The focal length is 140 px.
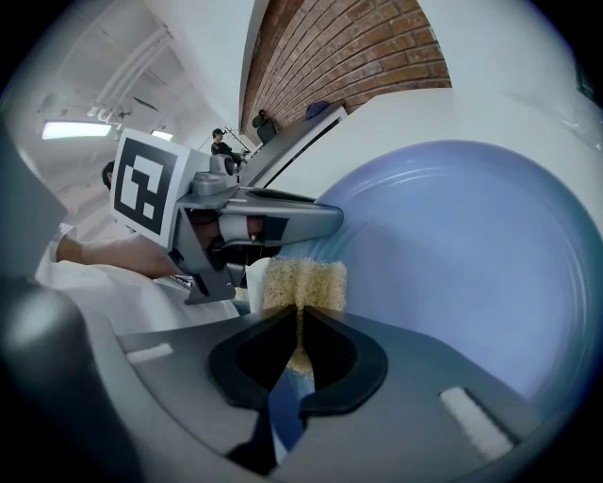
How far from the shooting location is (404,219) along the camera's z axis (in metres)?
0.11

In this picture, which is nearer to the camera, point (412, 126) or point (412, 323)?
point (412, 323)

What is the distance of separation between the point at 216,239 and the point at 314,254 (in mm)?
92

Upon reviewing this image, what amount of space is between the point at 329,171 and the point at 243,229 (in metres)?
0.20

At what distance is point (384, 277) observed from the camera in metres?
0.10

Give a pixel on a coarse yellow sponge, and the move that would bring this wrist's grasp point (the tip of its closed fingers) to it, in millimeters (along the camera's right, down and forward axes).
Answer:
[304, 282], offset (10, -13, 10)

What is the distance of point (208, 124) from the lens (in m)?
3.21

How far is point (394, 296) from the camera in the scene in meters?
0.09

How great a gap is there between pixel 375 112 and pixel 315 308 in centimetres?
43.6

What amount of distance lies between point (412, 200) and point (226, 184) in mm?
167

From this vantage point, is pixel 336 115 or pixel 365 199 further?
pixel 336 115

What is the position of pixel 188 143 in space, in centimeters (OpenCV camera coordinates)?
(-346.4, -281.2, 323.1)

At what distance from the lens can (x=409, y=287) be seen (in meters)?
0.09

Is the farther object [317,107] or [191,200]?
[317,107]

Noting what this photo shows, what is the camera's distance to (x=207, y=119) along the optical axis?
3.08m

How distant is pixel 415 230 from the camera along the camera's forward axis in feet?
0.32

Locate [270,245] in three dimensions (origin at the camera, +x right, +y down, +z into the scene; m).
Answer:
(-0.025, 0.008, 0.112)

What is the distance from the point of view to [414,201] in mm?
106
